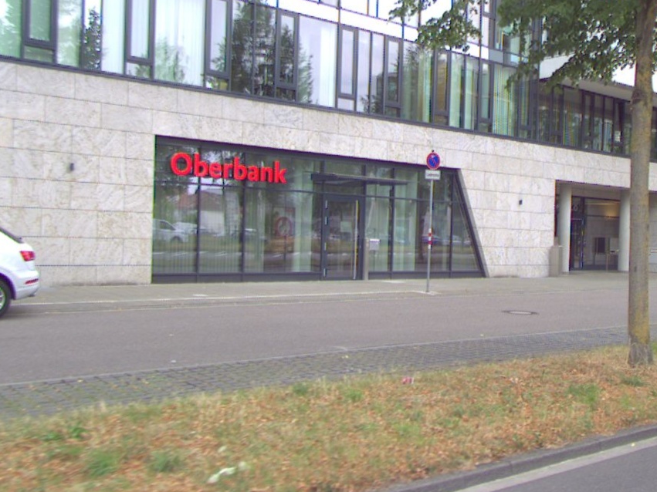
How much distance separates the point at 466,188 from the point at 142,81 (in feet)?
36.3

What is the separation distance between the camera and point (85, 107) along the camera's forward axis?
17.9 meters

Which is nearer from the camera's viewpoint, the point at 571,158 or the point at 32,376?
the point at 32,376

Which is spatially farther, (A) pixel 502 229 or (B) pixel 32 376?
(A) pixel 502 229

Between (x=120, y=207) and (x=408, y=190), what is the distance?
30.9 ft

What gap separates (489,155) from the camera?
25257 mm

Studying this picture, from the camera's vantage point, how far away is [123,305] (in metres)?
14.4

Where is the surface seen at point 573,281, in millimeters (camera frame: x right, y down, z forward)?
(7883, 1082, 24043)

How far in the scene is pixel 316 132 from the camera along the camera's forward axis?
21.3 meters

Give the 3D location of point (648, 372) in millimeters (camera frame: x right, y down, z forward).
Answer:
(3396, 1293, 7860)

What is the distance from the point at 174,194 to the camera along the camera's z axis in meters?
19.7

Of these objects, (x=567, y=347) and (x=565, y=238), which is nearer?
(x=567, y=347)

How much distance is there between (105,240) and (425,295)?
7.53 m

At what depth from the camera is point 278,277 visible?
2110 centimetres

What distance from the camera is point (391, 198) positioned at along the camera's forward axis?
23626mm

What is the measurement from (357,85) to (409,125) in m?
2.10

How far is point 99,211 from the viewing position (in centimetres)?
1810

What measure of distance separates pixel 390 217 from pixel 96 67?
9594mm

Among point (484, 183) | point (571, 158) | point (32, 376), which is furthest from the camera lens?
point (571, 158)

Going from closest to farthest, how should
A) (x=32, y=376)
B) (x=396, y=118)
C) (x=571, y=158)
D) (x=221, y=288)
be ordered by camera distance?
(x=32, y=376) → (x=221, y=288) → (x=396, y=118) → (x=571, y=158)

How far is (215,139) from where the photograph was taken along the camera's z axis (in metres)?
19.8

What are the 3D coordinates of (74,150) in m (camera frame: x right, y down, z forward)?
(-5.64, -2.05, 17.74)

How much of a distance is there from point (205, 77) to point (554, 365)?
13.8 metres
